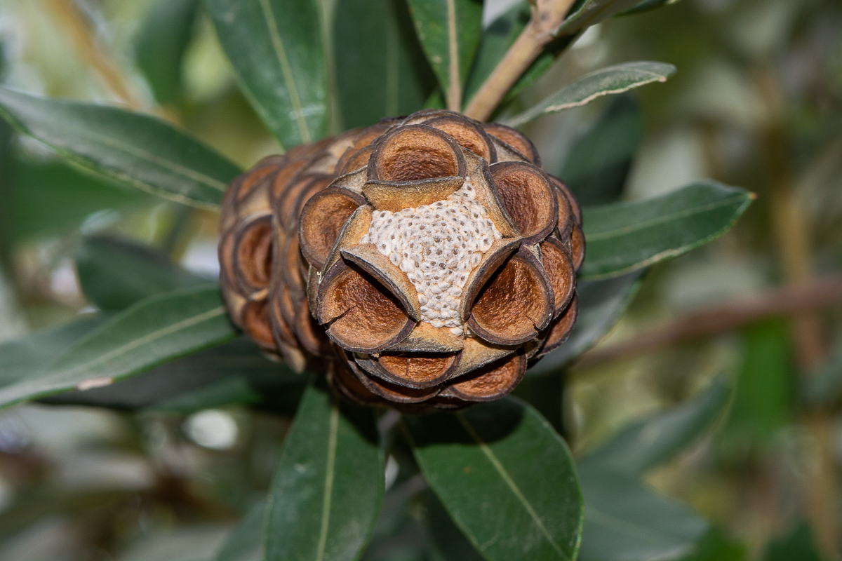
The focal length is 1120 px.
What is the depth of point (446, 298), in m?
0.224
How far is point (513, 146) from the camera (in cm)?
24.9
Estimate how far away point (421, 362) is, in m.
0.232
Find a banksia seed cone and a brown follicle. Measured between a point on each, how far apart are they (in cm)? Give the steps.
Banksia seed cone: pixel (405, 260), depth ≈ 22.3 cm
Brown follicle: pixel (415, 156), depth ≈ 23.0 cm
Difference across the image ≈ 2.2 cm
Depth difference = 23.0 - 22.3 = 0.7 cm
Distance = √(difference across the image² + depth difference²) = √(2.2² + 0.7²) = 2.3 cm
